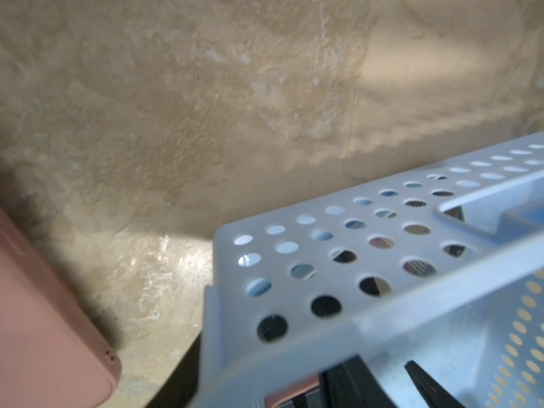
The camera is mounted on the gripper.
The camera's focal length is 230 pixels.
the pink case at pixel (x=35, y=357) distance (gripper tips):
0.101 m
